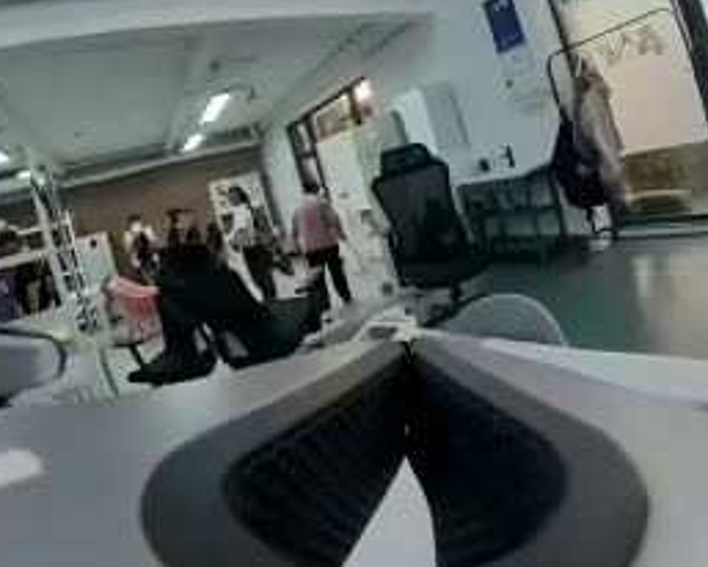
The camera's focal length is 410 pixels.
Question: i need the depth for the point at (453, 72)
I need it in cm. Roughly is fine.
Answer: 320 cm

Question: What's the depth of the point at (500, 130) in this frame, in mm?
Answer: 3043 mm

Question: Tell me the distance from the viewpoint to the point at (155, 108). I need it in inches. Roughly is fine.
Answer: 179 in

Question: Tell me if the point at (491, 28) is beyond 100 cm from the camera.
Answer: yes

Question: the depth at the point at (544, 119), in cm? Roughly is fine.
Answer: 265 cm

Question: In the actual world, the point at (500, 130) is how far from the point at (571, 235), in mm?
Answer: 1017 mm

